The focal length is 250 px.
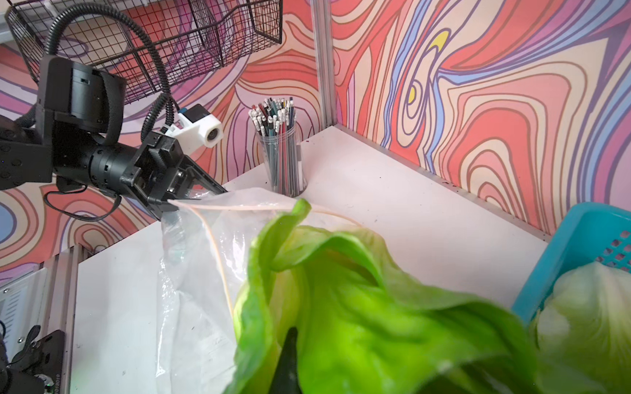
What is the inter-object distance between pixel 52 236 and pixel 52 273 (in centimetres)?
7.3

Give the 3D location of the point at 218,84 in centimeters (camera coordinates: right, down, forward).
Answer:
(-22.6, -24.4, 56.0)

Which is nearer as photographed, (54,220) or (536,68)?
(536,68)

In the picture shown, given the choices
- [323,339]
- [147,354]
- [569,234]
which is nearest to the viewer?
[323,339]

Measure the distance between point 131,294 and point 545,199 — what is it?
2.388 feet

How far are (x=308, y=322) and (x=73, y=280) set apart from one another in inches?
23.95

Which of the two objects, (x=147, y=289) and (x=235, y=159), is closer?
(x=147, y=289)

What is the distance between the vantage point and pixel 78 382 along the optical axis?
0.332 m

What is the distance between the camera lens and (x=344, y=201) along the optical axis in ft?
1.733

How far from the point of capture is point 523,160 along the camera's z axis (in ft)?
1.405

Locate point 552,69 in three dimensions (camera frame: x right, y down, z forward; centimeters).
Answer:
(32.4, -16.3, 35.6)

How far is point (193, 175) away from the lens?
302 mm

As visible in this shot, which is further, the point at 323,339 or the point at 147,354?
the point at 147,354

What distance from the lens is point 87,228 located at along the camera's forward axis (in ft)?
1.703

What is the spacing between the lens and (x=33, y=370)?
0.334 meters

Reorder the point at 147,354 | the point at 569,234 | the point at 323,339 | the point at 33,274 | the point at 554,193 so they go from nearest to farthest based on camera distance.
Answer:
the point at 323,339
the point at 569,234
the point at 147,354
the point at 554,193
the point at 33,274

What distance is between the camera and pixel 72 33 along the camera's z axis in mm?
375

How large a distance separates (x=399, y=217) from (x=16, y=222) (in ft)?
2.418

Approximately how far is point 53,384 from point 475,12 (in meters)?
0.807

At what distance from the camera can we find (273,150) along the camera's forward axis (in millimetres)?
483

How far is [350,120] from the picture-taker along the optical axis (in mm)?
744

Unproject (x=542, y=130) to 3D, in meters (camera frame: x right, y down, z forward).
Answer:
(0.343, -0.094, 0.393)

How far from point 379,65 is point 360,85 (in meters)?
0.076
